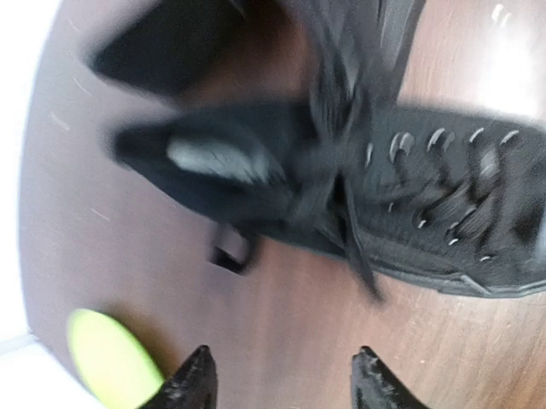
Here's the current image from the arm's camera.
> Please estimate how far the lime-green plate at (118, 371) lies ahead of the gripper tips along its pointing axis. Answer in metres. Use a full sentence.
In the gripper's forward direction, the gap from the tips to the lime-green plate at (118, 371) measures 0.090 metres.
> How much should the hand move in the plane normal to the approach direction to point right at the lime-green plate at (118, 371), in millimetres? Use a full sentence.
The alignment correction needed for the lime-green plate at (118, 371) in the end effector's frame is 181 millimetres to the left and 175 millimetres down.
